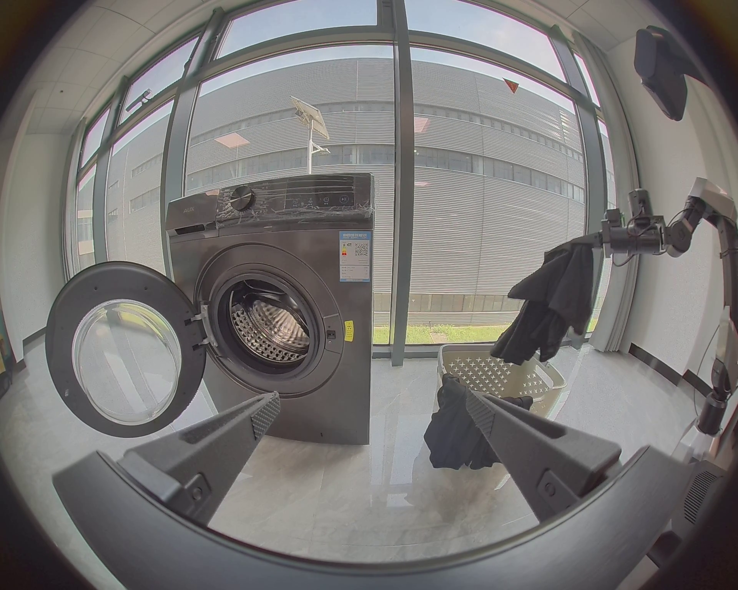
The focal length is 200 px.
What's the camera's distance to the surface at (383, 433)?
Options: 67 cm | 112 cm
67 cm

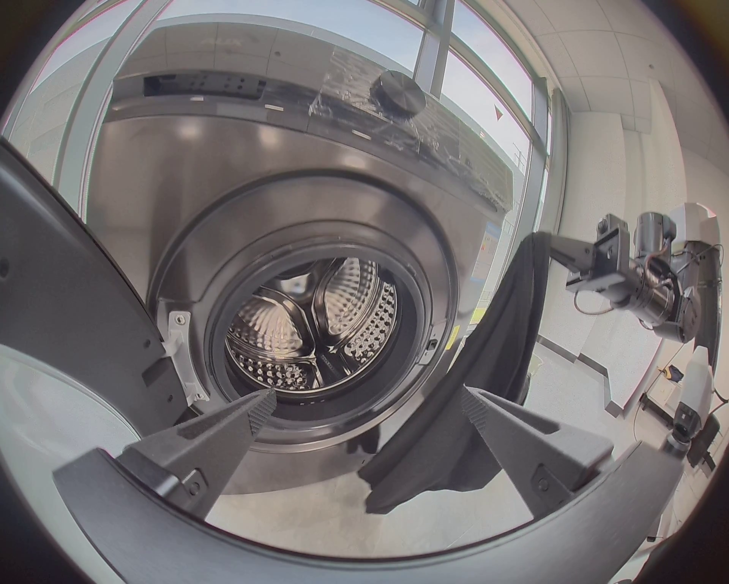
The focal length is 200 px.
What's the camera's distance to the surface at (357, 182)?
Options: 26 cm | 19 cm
19 cm

